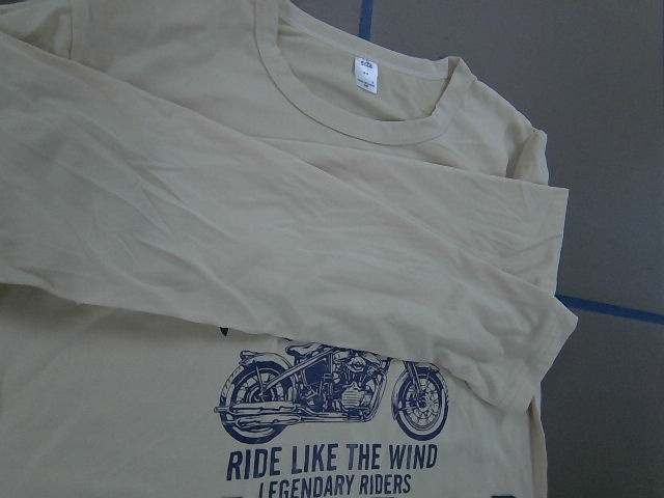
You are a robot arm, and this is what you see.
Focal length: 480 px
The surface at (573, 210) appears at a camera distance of 461 mm.
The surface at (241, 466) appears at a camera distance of 293 mm.
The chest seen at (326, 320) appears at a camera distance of 325 mm.
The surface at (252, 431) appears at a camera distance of 299 mm.
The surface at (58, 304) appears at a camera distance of 260 mm.
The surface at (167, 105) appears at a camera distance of 297 mm.
